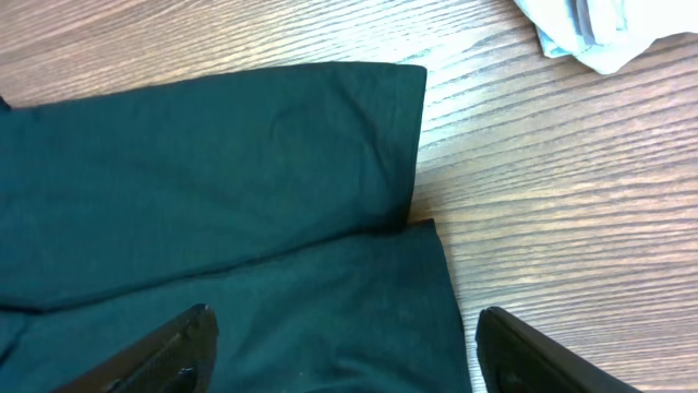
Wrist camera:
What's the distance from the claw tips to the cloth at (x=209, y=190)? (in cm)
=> Around 25 cm, I'd say.
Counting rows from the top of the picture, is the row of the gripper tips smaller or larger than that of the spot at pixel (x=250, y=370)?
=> The row number is smaller for the gripper tips.
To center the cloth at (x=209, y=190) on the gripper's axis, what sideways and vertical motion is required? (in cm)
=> Move 12 cm to the left and 5 cm down.
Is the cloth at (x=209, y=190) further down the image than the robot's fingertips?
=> No.
